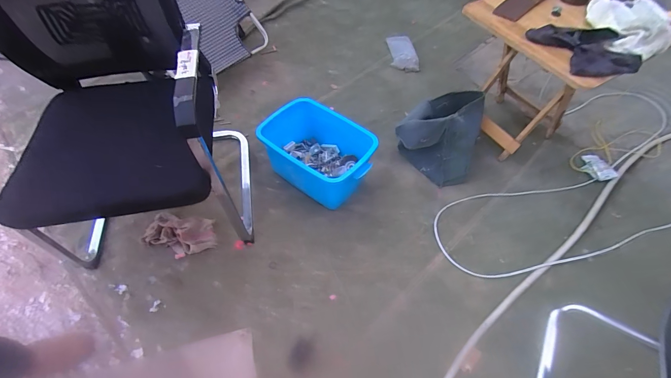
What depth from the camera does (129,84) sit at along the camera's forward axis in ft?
3.397

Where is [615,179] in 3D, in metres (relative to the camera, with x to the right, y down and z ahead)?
(1.066, -0.038, 1.239)

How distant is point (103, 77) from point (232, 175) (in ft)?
1.629

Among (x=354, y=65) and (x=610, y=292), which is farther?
(x=354, y=65)

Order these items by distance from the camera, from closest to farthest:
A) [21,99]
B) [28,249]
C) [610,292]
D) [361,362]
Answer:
[361,362] < [610,292] < [28,249] < [21,99]

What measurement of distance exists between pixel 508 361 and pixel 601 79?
80.8cm

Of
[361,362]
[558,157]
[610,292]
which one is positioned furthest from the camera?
[558,157]

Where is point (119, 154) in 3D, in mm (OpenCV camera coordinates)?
(-574, -91, 862)

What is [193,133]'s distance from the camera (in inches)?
27.80

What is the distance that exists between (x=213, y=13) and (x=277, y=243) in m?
1.241

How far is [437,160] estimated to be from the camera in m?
1.212

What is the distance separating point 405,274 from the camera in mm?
1073

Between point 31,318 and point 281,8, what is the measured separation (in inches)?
70.47

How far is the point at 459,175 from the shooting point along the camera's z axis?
3.960 feet

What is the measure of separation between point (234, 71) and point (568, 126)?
157.1cm

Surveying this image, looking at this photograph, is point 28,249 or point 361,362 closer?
point 361,362

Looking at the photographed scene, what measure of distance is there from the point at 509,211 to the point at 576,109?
0.669 meters

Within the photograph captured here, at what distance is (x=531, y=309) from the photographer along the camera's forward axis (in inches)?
38.69

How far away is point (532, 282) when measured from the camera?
1036 millimetres

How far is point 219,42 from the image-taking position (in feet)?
5.227

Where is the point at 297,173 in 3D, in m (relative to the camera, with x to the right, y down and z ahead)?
(-0.137, -0.056, 1.180)

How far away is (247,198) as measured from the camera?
4.389 feet

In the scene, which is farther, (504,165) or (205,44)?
(205,44)
